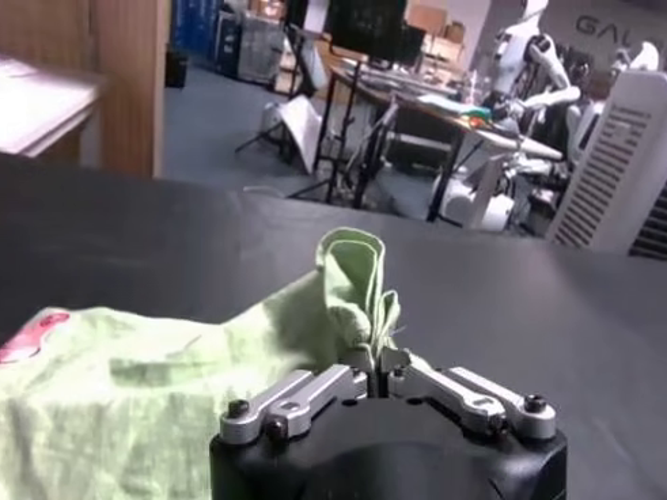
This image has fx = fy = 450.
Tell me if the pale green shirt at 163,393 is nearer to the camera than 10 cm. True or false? false
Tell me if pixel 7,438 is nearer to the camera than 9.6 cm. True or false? false
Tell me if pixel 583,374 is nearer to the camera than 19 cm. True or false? false
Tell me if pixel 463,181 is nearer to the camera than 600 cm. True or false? true
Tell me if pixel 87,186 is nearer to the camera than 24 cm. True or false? false
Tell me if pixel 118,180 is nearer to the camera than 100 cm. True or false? true
